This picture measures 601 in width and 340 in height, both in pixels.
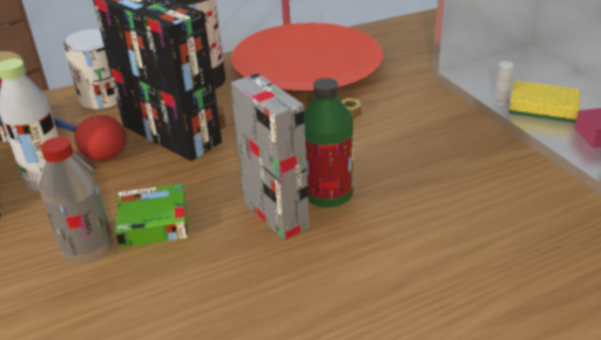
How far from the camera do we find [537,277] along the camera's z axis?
73.0cm

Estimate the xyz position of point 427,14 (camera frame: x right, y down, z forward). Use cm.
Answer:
(26.6, -32.5, 133.8)

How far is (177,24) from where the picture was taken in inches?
32.81

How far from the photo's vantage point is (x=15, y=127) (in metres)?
0.850

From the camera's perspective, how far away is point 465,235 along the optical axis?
0.793m

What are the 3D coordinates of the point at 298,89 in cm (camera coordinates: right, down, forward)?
(-0.2, -13.0, 105.9)

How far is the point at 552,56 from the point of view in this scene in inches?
44.19

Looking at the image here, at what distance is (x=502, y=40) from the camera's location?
1.127m

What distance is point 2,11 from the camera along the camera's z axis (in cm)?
190.7

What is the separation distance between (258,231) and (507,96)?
452 millimetres

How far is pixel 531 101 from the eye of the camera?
96.0cm

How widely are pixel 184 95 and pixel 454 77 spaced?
0.459 m

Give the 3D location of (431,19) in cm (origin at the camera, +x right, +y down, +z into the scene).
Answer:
(26.9, -31.1, 131.8)

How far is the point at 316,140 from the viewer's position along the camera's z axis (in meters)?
0.790
